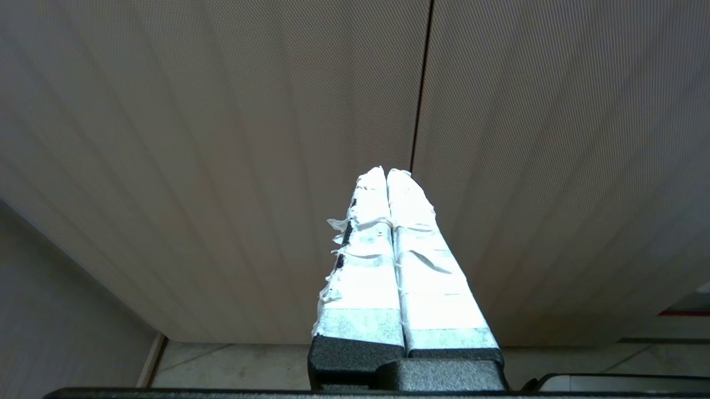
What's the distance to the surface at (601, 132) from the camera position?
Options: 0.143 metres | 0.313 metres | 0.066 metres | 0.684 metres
0.313 metres
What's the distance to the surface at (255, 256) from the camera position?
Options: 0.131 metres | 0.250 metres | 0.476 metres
0.476 metres
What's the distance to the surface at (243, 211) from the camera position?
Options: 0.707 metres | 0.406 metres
0.406 metres
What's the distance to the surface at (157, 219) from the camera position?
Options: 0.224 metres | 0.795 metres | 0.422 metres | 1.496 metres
0.422 metres
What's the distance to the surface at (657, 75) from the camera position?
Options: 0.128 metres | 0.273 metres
0.273 metres
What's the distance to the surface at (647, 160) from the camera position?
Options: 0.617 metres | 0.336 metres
0.336 metres
